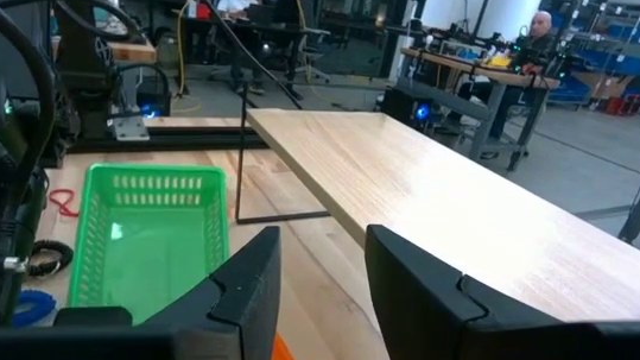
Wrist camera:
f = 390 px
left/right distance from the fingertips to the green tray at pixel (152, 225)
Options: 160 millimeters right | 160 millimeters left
160 millimeters left
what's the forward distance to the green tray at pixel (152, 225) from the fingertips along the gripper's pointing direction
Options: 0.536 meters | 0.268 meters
0.268 meters
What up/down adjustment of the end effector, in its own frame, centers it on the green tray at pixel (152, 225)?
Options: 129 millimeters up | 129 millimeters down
129 millimeters down
